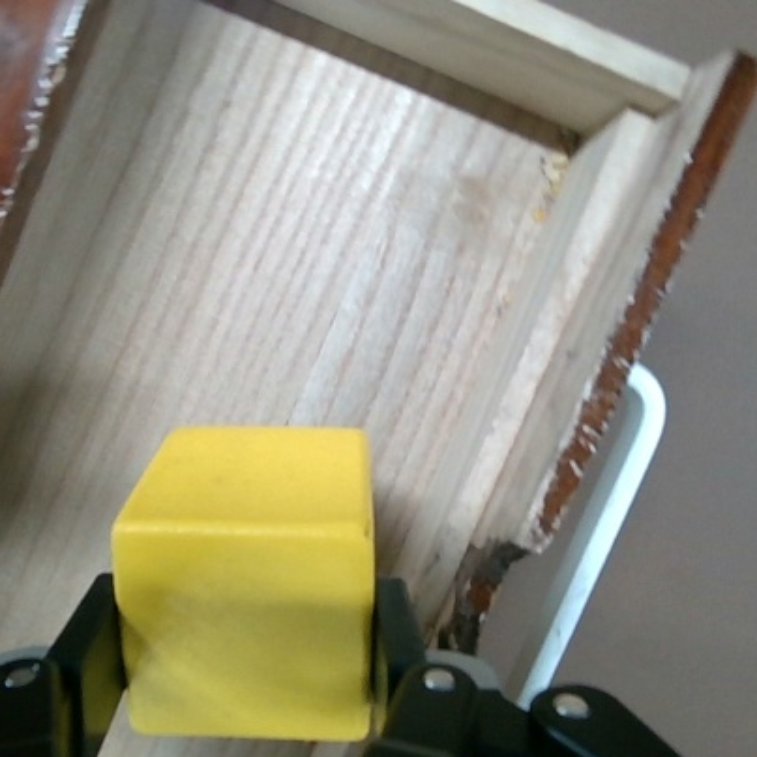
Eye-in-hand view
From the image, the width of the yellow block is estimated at 0.049 m.
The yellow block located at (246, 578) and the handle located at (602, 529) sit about 0.140 m from each other.
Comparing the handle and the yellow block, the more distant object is the handle.
